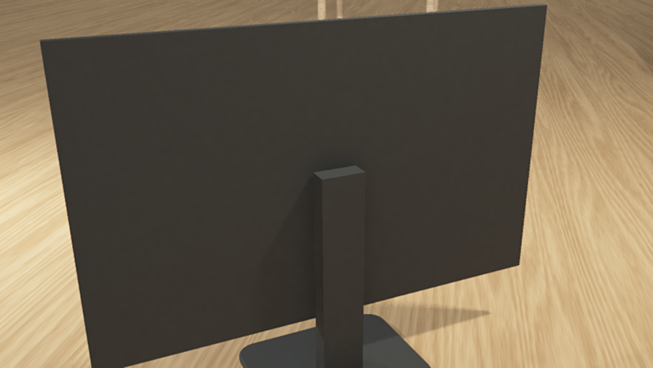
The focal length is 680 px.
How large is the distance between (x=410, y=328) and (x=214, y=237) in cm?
36.6

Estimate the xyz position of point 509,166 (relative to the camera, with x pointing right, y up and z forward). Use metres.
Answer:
(0.245, 0.024, 0.911)

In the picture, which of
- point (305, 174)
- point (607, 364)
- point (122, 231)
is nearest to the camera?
point (122, 231)

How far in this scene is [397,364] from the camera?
2.910 feet

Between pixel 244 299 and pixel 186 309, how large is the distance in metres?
0.070

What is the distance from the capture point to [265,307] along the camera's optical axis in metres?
0.819

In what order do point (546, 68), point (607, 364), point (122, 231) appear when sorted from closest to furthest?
point (122, 231) < point (607, 364) < point (546, 68)

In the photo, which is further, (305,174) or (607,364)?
(607,364)

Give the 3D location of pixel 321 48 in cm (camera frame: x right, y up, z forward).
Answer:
(-0.5, 14.7, 73.9)

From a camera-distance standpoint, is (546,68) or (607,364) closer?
(607,364)

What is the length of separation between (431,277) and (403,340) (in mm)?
99

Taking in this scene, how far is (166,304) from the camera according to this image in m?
0.761

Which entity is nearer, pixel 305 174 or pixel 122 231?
pixel 122 231

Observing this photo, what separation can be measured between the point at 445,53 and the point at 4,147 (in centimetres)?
139.9

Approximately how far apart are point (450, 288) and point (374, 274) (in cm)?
25.9

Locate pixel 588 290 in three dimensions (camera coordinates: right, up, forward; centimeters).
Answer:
(41.6, -17.0, 107.8)

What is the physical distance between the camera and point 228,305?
79.6 centimetres

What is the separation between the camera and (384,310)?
1.029 meters

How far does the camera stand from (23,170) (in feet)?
5.323

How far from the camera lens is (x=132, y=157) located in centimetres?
69.0

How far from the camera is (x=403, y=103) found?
80.7 centimetres

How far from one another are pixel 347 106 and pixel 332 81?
36 mm

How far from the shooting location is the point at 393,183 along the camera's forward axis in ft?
2.755
